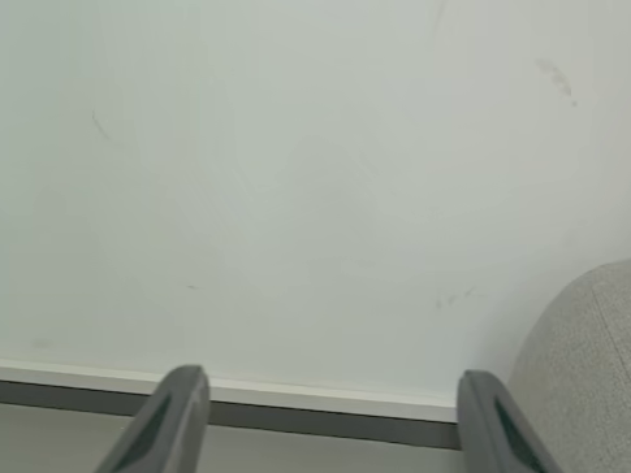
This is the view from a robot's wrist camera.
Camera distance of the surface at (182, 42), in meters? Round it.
0.61 m
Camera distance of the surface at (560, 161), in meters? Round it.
0.59 m
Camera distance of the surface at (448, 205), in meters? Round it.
0.62 m
